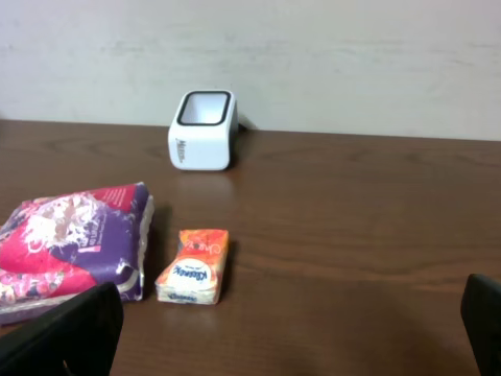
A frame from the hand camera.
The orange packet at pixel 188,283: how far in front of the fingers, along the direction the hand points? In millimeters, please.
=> I'd say 148 millimeters.
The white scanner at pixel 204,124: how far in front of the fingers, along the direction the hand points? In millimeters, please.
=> I'd say 389 millimeters.
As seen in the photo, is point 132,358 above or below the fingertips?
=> In the photo, point 132,358 is below the fingertips.
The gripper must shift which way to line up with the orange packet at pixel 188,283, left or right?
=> Going by the photo, left.
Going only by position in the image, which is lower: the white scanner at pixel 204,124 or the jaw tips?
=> In the image, the jaw tips appear lower than the white scanner at pixel 204,124.
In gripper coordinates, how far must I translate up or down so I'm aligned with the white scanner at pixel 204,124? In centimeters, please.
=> It's 4.5 centimeters down in the gripper's frame.
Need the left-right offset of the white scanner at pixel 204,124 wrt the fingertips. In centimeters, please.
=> Just about 11.6 centimeters to the left.
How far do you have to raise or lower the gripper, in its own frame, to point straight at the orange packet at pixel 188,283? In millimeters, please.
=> Shift 117 millimeters down.
